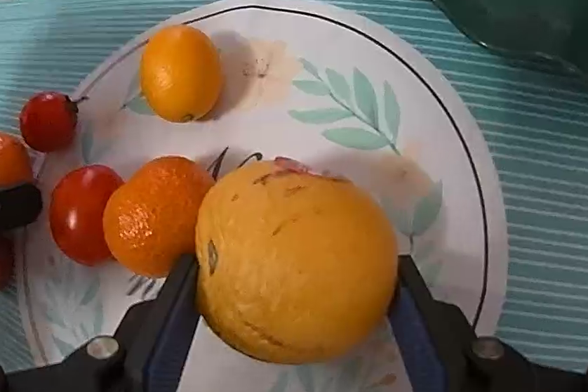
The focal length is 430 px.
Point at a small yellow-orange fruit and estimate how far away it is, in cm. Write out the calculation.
Position in the image: (179, 73)
Edge pixels: (176, 24), (186, 122)
Apparent span = √((186 − 176)² + (122 − 24)²) = 99 px
Real span ≈ 3.6 cm
Depth = focal length × real span ÷ apparent span = 430 × 3.6 ÷ 99 = 15.6 cm
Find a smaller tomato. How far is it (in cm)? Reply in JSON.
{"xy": [48, 121], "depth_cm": 16.2}
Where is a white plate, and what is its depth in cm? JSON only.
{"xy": [349, 119], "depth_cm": 14.9}
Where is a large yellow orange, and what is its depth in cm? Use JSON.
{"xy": [295, 261], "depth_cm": 9.3}
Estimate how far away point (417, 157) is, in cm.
13.8
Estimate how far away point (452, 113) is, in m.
0.140
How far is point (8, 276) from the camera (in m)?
0.162
